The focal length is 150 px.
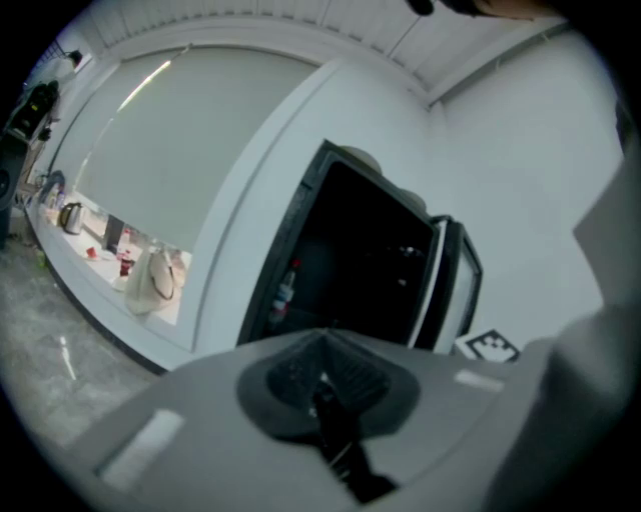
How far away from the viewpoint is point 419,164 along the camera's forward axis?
809 millimetres

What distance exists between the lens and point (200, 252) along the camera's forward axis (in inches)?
19.08

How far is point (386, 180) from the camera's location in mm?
287

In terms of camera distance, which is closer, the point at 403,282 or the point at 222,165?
the point at 403,282

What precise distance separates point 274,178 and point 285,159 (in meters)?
0.107

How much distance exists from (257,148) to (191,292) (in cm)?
65.1

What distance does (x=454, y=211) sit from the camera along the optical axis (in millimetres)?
641

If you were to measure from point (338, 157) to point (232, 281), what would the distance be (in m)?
0.549

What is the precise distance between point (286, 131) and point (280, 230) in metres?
0.673

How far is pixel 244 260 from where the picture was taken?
0.545m

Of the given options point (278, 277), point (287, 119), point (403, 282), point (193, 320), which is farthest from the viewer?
point (287, 119)

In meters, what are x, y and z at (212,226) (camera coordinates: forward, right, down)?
(0.498, -0.418, -0.109)

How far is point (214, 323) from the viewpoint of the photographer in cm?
50.5

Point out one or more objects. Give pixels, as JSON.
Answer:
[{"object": "pale bag", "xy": [161, 280]}]

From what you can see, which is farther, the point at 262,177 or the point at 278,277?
the point at 262,177

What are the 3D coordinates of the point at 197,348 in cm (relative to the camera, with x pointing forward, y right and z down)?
(47.3, -53.1, 40.0)

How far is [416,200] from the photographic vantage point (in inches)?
12.40

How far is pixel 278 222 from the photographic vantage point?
0.580 meters
